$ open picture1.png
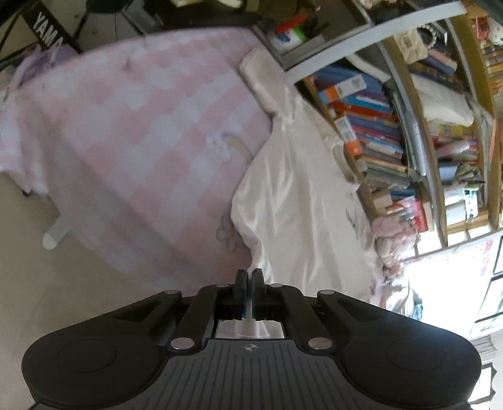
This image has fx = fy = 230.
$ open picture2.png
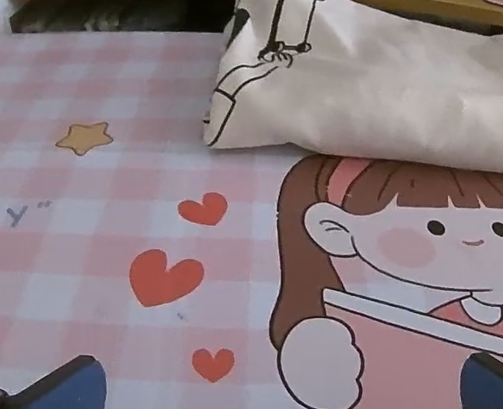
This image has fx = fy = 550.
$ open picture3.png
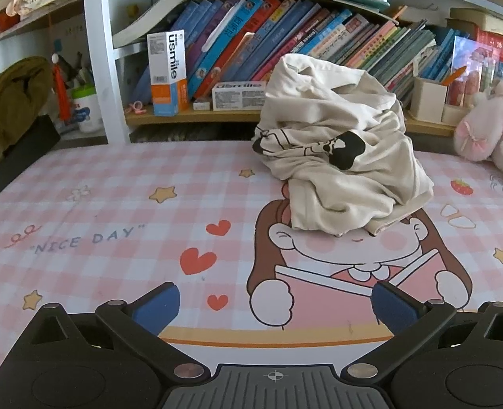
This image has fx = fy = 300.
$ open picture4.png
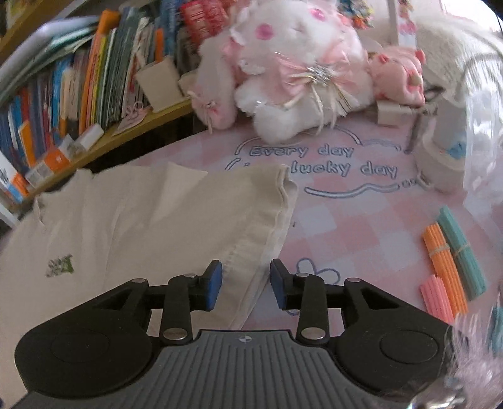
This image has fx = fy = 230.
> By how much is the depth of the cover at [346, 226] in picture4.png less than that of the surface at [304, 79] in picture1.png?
0.405 metres
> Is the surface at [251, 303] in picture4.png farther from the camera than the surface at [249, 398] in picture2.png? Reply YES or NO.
NO
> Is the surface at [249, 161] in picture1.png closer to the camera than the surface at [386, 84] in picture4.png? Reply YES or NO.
NO
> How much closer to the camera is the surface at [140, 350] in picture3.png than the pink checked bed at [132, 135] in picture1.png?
0.106 metres
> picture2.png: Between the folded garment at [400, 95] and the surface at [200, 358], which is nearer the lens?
the surface at [200, 358]
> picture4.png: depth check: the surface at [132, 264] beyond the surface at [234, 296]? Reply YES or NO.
YES
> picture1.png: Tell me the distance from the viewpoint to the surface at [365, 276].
roughly 0.599 metres
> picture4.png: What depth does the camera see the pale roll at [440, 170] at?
roughly 0.143 metres
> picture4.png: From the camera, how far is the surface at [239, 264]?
roughly 0.174 metres
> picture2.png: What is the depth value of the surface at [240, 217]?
roughly 0.275 metres
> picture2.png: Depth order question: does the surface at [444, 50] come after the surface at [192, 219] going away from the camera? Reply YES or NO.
YES
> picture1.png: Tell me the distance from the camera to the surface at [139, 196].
roughly 0.167 metres
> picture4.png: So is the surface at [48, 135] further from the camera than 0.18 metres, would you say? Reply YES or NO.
YES
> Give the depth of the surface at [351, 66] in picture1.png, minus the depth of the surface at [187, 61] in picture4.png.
0.272 metres
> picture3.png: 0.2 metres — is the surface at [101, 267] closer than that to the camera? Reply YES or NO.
NO
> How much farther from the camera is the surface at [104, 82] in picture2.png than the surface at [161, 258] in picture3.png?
0.115 metres
